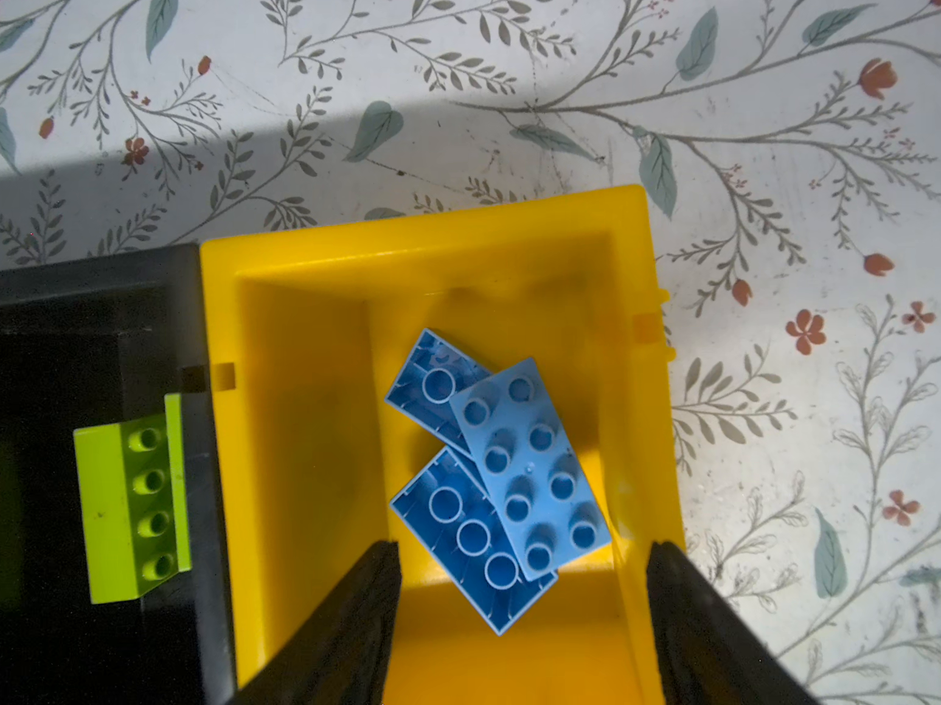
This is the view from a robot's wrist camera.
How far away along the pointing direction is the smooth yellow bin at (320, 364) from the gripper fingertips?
6.1 centimetres

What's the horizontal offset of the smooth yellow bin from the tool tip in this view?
7.4 centimetres left

